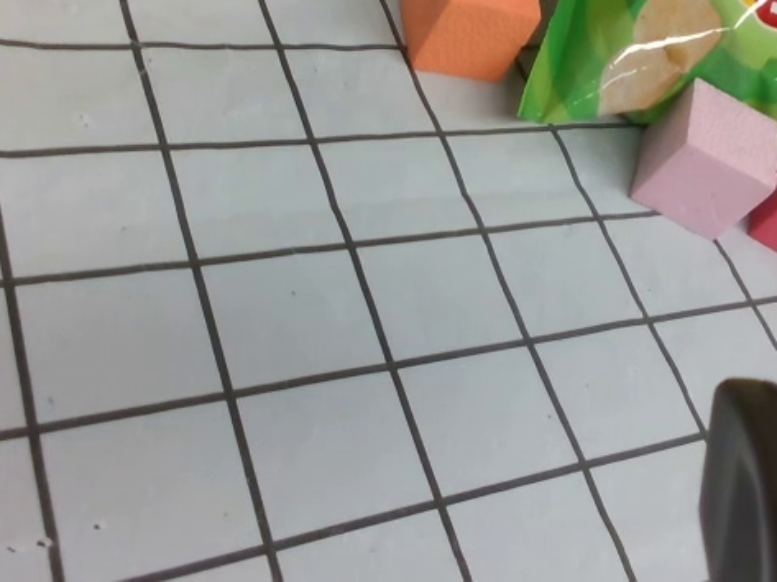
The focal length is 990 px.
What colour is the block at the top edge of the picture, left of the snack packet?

Orange.

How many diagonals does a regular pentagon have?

A regular pentagon has five diagonals.

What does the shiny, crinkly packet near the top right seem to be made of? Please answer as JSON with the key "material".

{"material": "plastic"}

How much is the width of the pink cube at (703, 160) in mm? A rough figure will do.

About 51 millimeters

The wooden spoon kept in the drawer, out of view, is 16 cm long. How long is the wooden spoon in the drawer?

The wooden spoon is 16 cm long.

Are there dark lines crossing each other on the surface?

Yes, there are.

